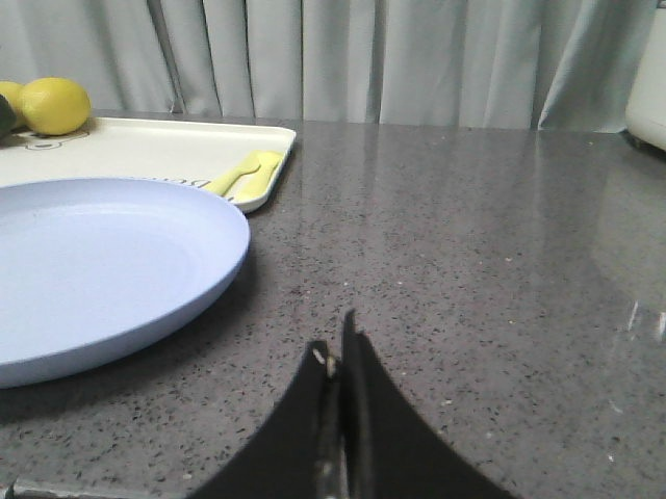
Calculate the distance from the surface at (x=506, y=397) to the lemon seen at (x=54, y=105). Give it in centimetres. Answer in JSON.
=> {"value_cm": 55.8}
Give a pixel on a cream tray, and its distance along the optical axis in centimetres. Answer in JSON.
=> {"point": [134, 150], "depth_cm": 56.7}
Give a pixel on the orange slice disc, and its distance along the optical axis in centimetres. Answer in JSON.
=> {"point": null, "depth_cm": null}
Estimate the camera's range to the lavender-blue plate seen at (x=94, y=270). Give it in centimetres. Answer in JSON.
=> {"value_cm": 31.9}
